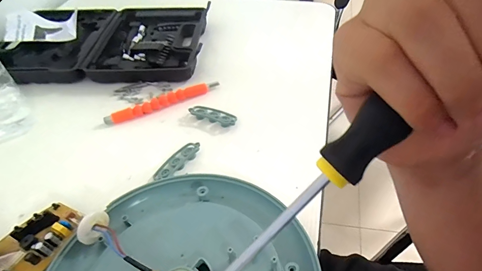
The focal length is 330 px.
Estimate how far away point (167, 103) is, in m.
0.465
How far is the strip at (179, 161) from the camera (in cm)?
39.9
